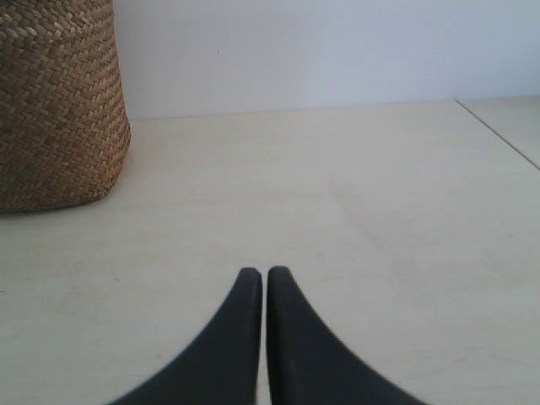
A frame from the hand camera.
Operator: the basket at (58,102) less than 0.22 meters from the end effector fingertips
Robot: No
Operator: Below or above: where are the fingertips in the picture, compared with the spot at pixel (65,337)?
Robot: Above
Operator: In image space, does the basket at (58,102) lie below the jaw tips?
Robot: No
